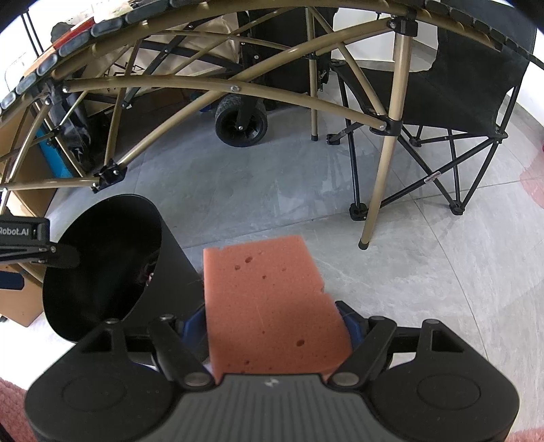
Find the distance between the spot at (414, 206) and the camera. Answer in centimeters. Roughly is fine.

59 centimeters.

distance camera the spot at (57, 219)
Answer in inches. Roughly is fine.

28 inches.

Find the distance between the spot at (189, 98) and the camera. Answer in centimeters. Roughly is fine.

107 centimeters.

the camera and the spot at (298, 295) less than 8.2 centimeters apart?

No.

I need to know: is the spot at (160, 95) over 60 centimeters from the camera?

Yes.

